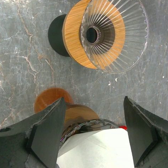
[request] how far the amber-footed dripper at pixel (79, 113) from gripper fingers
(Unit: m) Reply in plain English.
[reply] Approximately 0.104 metres.
